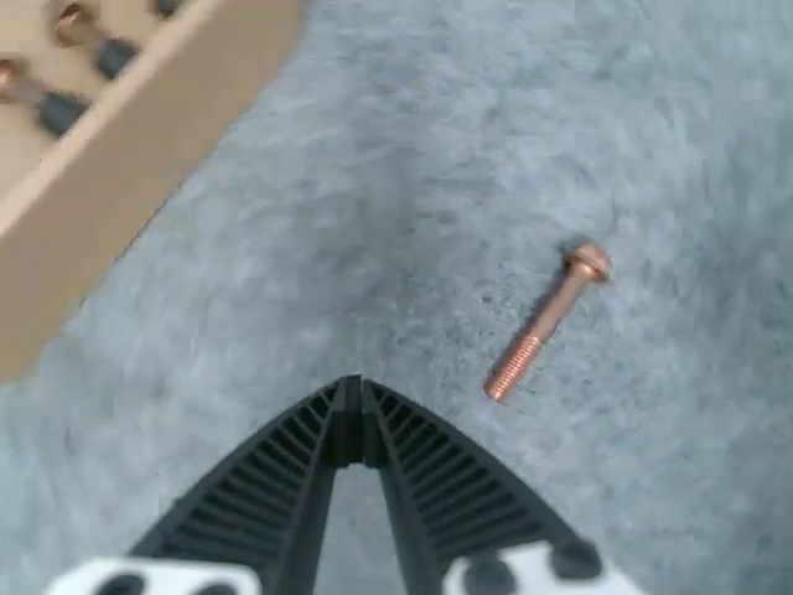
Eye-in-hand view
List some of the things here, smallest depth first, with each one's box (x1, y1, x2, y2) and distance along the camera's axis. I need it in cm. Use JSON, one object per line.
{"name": "cardboard box", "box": [0, 0, 302, 379], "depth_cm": 18.0}
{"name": "copper bolt", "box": [0, 57, 48, 107], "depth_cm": 22.8}
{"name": "copper bolt", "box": [484, 242, 611, 403], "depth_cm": 22.9}
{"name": "copper bolt", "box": [53, 2, 109, 52], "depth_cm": 23.2}

